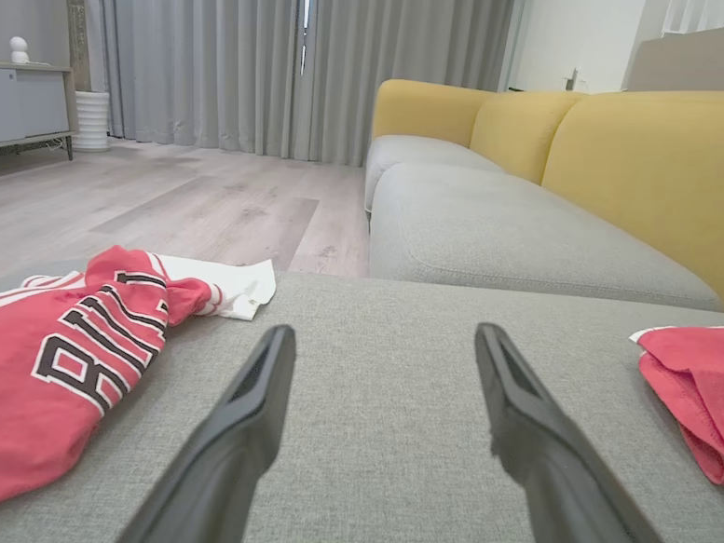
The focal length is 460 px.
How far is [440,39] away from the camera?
11.410 ft

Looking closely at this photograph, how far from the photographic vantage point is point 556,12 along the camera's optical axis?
8.309 ft

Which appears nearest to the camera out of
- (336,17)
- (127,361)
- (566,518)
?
(566,518)

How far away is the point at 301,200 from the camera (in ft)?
7.955

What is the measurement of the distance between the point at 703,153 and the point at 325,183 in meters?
2.274

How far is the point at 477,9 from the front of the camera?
11.179 feet

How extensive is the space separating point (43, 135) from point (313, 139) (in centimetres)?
183.8

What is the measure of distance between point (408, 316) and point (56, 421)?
263 mm

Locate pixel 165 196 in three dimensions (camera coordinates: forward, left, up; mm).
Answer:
(2211, 924, 354)

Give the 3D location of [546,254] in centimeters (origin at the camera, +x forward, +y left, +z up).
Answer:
(73.6, -30.2, 2.7)

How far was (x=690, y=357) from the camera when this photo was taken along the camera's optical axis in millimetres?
299

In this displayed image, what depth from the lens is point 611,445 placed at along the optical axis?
10.27 inches

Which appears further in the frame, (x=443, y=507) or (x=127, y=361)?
(x=127, y=361)

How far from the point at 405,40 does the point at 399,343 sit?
361.1 centimetres

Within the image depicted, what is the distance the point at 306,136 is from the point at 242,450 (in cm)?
382.0

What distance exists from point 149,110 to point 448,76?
230.9cm

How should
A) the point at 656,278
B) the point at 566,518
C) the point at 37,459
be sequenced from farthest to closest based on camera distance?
the point at 656,278 > the point at 37,459 > the point at 566,518

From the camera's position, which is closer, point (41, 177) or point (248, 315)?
point (248, 315)

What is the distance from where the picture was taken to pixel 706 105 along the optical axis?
0.930 meters

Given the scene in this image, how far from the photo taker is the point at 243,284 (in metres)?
0.404

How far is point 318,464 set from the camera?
23.3cm

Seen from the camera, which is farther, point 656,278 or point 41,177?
point 41,177

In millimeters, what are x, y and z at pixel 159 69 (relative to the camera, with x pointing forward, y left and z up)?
(3536, 1506, 1509)
